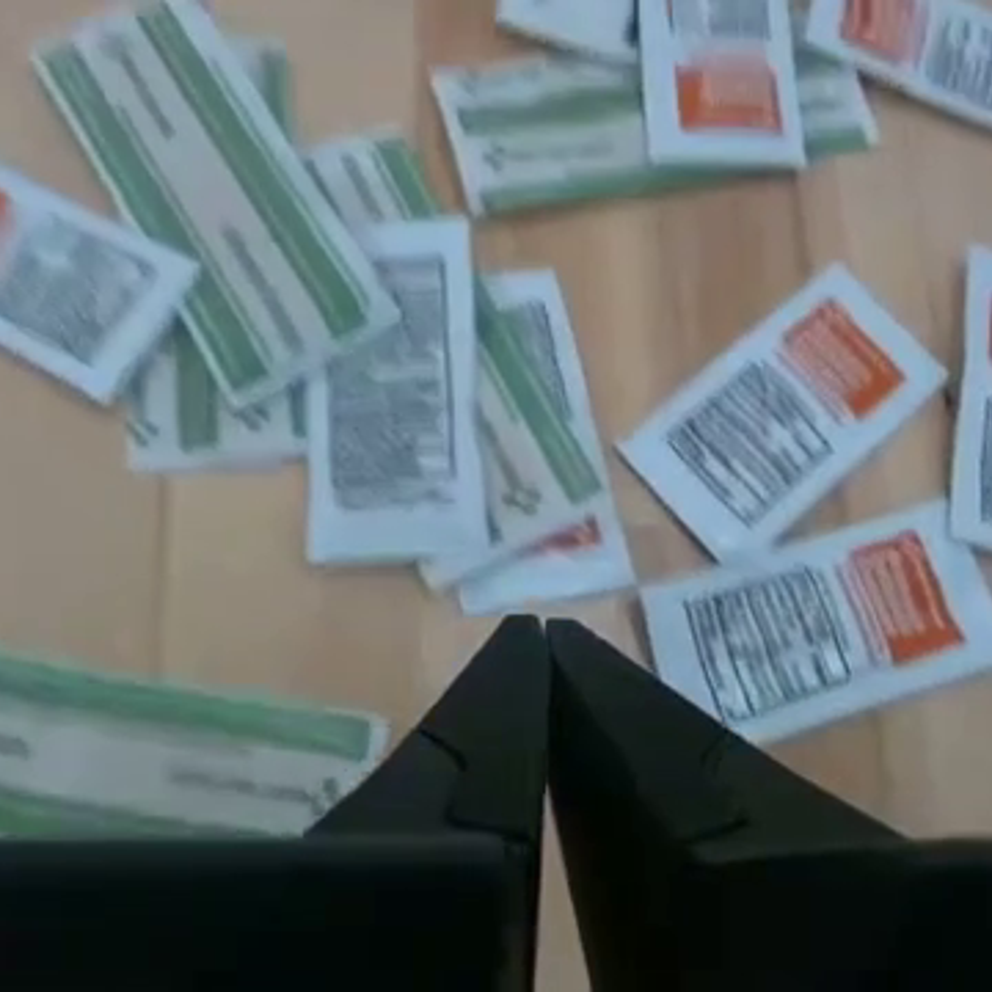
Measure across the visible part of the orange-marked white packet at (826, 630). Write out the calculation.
Real size ~ 3.1 cm
Opposite edges: (800, 543), (851, 714)
Size in pixels = sqrt((851 - 800)**2 + (714 - 543)**2) = 178 px
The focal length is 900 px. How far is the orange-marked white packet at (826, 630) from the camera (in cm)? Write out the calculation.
Distance = focal length * real size / size in pixels = 900 * 3.1 / 178 = 15.7 cm
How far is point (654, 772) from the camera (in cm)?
6.8
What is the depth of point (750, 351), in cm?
17.1
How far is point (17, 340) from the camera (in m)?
0.16
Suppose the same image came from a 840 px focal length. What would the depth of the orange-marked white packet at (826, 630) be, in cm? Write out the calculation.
Distance = focal length * real size / size in pixels = 840 * 3.1 / 178 = 14.6 cm
